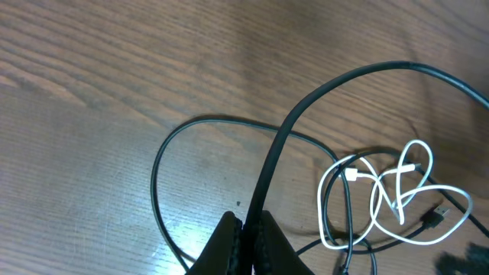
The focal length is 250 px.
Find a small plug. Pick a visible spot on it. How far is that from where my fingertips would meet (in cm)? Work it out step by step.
Where the fingertips would meet: pixel (243, 225), depth ≈ 9.5 cm
Small plug: pixel (433, 217), depth ≈ 30.2 cm
Ahead = object depth − fingertip depth = 30.2 − 9.5 = 20.7 cm
Right of the fingertips ≈ 23.2 cm
Down from the fingertips ≈ 6.4 cm
Distance = √(ahead² + right² + down²) = √(20.7² + 23.2² + 6.4²) = 31.7 cm
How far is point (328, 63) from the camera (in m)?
0.27
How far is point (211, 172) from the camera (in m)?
0.26
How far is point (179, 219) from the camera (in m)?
0.26
